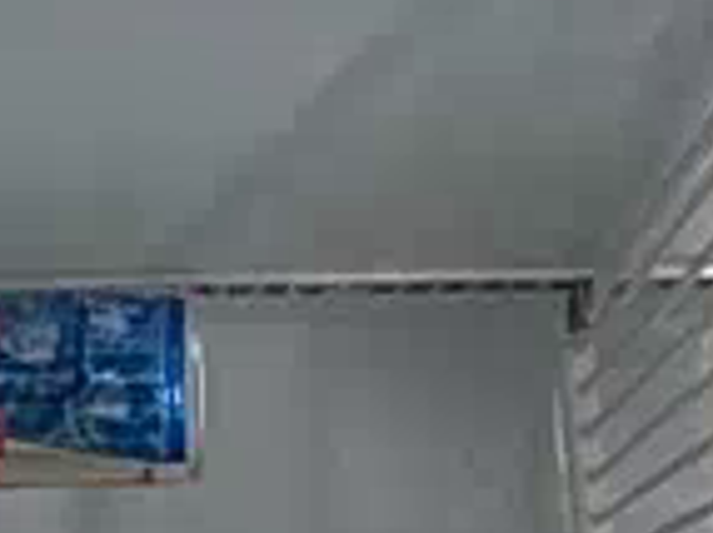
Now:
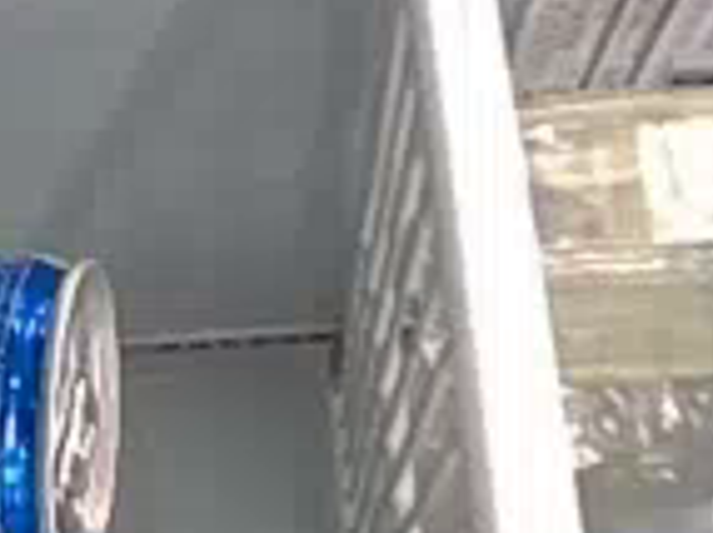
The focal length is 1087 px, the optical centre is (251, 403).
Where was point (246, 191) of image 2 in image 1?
[572, 81]
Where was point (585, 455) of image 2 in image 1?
out of view
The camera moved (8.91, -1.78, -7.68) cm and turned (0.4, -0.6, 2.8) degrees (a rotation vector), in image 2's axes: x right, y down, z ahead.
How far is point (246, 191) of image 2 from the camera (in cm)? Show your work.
Match in image 1: (572, 81)
Lens distortion: small
Corrected for the turn = (572, 81) rotated by (-0.4, 0.6, -2.8) degrees = (568, 73)
Disparity in x = 568 − 246 = 322 px
Pixels from centre = 568 − 251 = 317 px
Depth = (focal length × move right − pixels from centre × move ahead) ÷ disparity = (1087 × 8.91 − 317 × (-7.68)) ÷ 322 = (9685.17 − (-2434.56)) ÷ 322 = 12119.73 ÷ 322 = 37.6 cm
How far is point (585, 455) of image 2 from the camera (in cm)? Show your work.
Match in image 1: out of view, so can't triangulate
Depth by eye ≈ 32.6 cm
